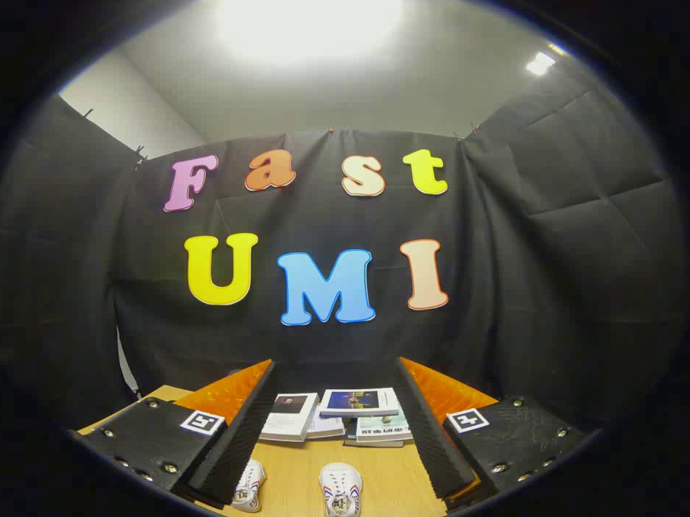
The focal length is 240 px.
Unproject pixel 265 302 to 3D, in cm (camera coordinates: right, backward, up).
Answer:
(-31.1, -89.2, -19.8)

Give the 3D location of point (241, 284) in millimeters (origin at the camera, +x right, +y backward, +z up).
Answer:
(-418, -903, -117)

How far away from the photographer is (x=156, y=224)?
94.3cm

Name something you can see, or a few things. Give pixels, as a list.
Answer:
- wooden table [388,479]

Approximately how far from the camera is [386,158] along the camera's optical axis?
1.098 m

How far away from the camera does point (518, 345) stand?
2.237 feet

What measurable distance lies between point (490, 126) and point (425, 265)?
0.970 meters

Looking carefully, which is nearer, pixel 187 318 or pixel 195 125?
pixel 187 318

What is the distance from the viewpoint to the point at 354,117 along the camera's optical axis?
94.55 inches

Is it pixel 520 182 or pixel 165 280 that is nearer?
pixel 520 182

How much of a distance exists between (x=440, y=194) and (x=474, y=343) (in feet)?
2.580

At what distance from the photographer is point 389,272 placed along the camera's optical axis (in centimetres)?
94.0

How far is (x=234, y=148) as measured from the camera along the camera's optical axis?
3.554 feet

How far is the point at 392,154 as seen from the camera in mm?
1108

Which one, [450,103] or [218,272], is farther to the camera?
[450,103]

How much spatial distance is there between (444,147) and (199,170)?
4.423 feet

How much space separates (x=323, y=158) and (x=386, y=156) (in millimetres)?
315

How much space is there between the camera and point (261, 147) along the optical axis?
1090 millimetres
